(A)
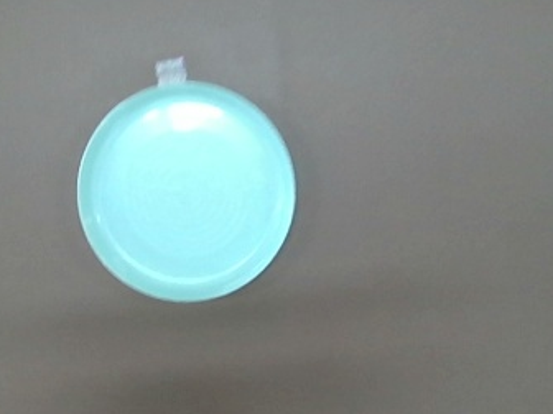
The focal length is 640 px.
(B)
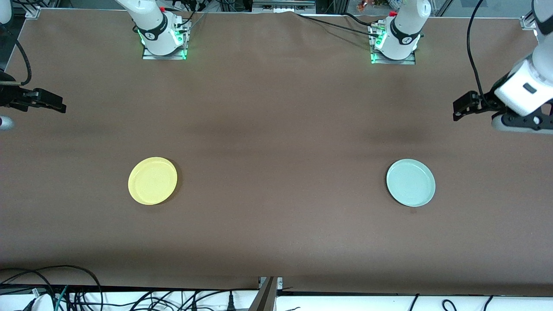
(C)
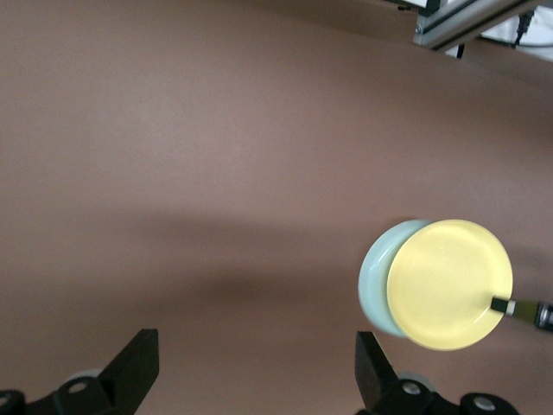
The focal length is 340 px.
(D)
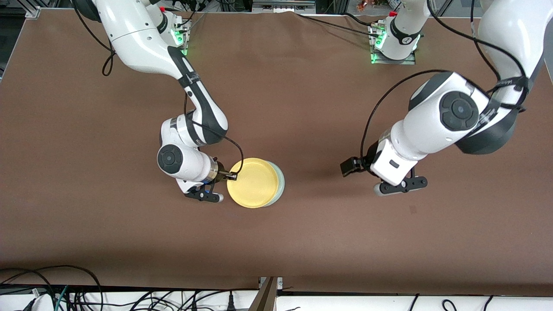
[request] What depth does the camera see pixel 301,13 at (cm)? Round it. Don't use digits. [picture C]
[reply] Forty-three centimetres
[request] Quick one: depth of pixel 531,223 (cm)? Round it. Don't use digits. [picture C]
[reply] Fifty-four centimetres
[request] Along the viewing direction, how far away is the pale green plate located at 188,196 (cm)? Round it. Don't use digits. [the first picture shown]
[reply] Fifty-five centimetres
